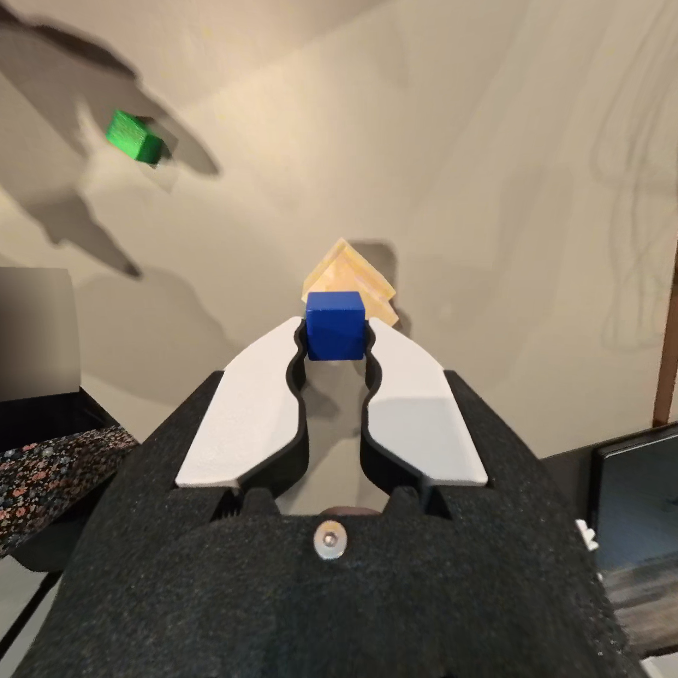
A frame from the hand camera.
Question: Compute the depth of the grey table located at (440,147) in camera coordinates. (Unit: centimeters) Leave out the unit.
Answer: 21.5

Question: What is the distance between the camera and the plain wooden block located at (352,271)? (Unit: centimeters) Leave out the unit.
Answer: 20.2

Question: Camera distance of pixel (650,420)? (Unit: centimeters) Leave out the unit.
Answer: 36.2

